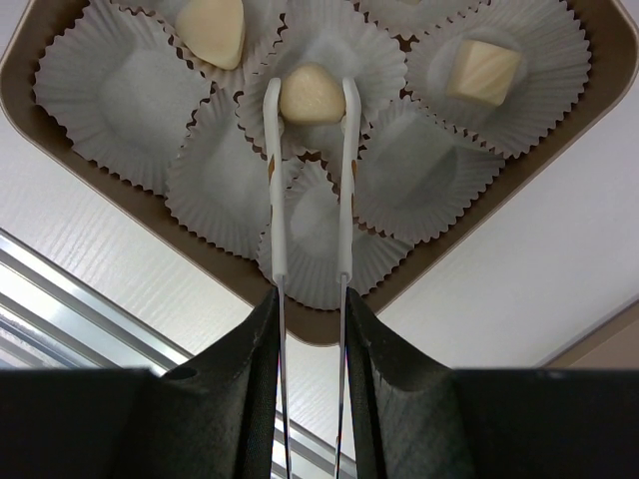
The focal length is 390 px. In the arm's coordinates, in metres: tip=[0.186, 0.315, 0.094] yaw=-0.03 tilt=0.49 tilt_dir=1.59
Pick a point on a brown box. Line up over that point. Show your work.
Brown box: pixel (609, 25)
Spot straight below the gripper: (317, 231)
Gap right in the picture: about 0.110 m
Gap up in the picture: about 0.095 m
Picture right, in the arm's axes = (cos(yaw), sin(yaw)) = (cos(-0.03), sin(-0.03)) = (1.000, -0.030)
Picture up, in the arm's axes = (-sin(yaw), cos(yaw)) = (0.030, 1.000)
Move = gap right * picture right + gap up * picture up = 0.110 * (1.000, -0.030) + 0.095 * (0.030, 1.000) = (0.113, 0.092) m
New position = tip + move = (0.186, 0.315) + (0.113, 0.092) = (0.299, 0.407) m
Distance to move = sqrt(0.113^2 + 0.092^2) = 0.146 m
Lined up already (within 0.02 m)? 0.146 >= 0.02, so no
